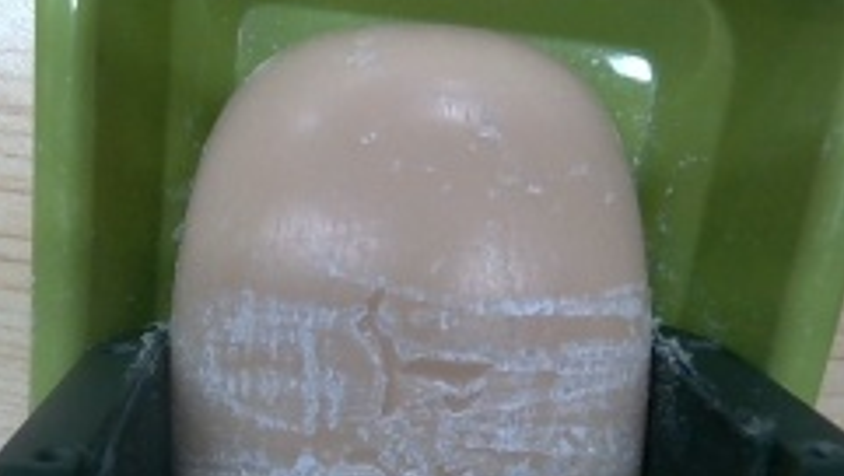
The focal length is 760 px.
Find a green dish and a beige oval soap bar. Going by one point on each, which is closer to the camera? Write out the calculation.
Green dish: pixel (737, 36), depth ~ 10.1 cm
Beige oval soap bar: pixel (411, 309), depth ~ 7.1 cm
Depths: 7.1 < 10.1
Answer: beige oval soap bar
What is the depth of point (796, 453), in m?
0.067
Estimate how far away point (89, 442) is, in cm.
6.6
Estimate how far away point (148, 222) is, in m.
0.102
